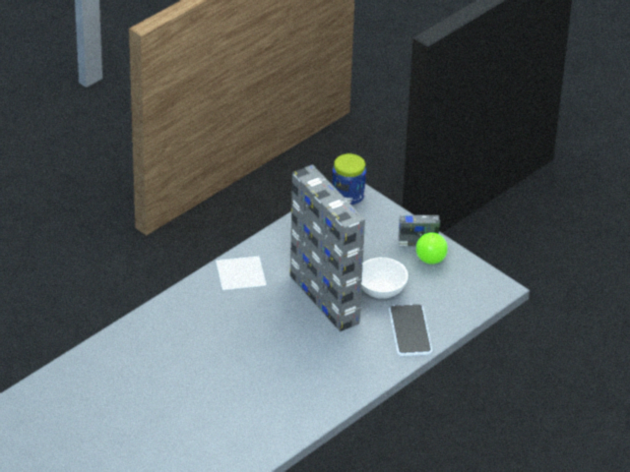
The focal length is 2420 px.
dist the jar near (349, 177) to the tile near (240, 272): 0.36m
the box near (327, 248) depth (from camera): 5.24m
the bowl near (383, 277) range from camera: 5.46m
estimated depth of the spot at (414, 317): 5.37m
measured depth of the jar near (349, 177): 5.60m
